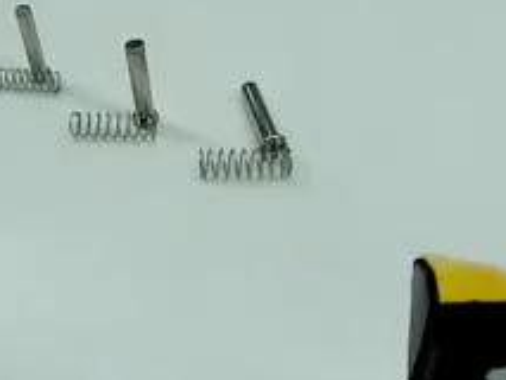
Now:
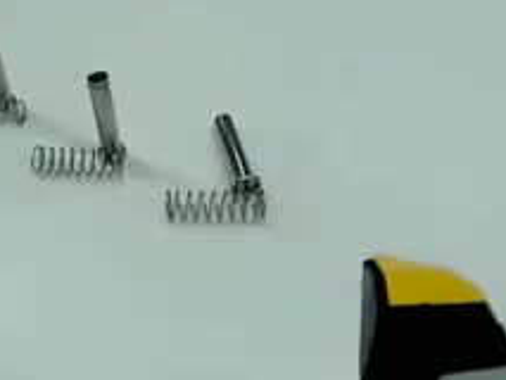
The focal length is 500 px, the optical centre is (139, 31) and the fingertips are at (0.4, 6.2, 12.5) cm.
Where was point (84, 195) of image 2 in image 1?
[118, 157]
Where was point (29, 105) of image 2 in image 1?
[63, 77]
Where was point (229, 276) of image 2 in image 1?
[259, 228]
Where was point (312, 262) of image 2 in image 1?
[337, 216]
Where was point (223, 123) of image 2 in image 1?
[249, 90]
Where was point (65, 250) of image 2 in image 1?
[102, 206]
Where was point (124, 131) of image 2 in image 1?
[156, 97]
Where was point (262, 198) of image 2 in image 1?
[289, 156]
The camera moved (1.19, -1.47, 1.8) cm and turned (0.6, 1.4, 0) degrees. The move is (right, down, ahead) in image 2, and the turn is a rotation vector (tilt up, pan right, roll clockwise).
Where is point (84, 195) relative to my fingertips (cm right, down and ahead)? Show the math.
Same point in image 1: (118, 157)
Lens distortion: too large to triangulate
Depth by eye ≈ 26.4 cm
Right of the camera ≈ -3.0 cm
Down from the camera ≈ 9.1 cm
From the fingertips = (right, down, depth) - fingertips = (-3.0, 9.1, 26.4) - (0.4, 6.2, 12.5) = (-3.4, 2.9, 13.9) cm
Between the fingers? no
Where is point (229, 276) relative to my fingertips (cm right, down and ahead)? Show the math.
Same point in image 1: (259, 228)
Lens distortion: too large to triangulate
Depth by eye ≈ 21.2 cm
Right of the camera ≈ 4.2 cm
Down from the camera ≈ 11.5 cm
From the fingertips = (right, down, depth) - fingertips = (4.2, 11.5, 21.2) - (0.4, 6.2, 12.5) = (3.8, 5.3, 8.7) cm
Between the fingers? no
